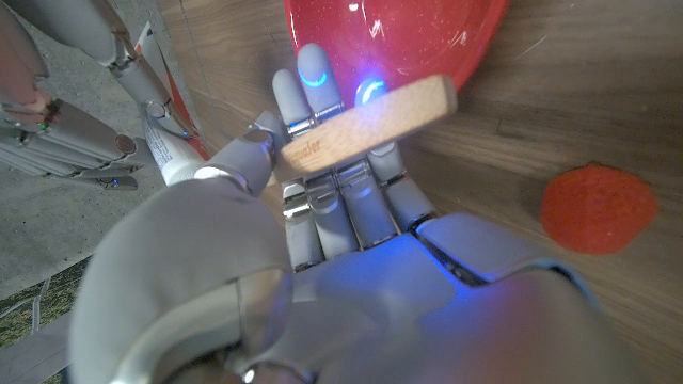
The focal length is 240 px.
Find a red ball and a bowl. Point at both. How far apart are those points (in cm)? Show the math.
Red ball: at (598, 208), depth ~ 11.3 cm
Bowl: at (395, 31), depth ~ 18.7 cm
Difference in the image plane ~ 14.6 cm
Depth difference = 18.7 - 11.3 = 7.4 cm
Straight-line distance = sqrt(difference in the image plane**2 + depth difference**2) = sqrt(14.6**2 + 7.4**2) = 16.4 cm
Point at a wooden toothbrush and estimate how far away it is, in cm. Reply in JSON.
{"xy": [367, 122], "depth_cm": 9.9}
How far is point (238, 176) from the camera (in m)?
0.07
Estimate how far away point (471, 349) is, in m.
0.05
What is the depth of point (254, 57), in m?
0.37
